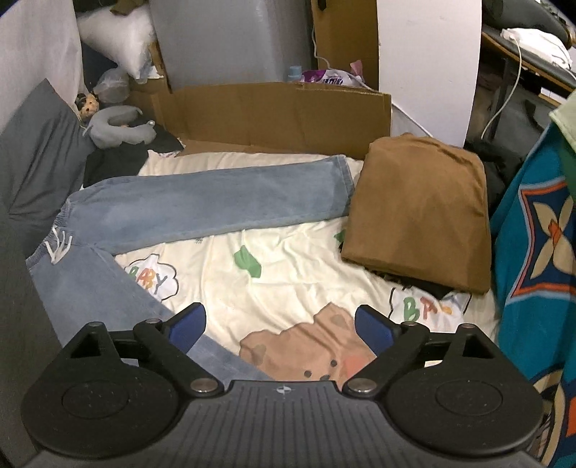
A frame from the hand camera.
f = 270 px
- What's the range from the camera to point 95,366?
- approximately 5 cm
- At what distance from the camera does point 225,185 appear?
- approximately 66 cm
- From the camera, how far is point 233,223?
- approximately 55 cm
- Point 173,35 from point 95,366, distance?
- approximately 100 cm
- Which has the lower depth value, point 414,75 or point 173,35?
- point 414,75
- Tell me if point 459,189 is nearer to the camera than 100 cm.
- yep
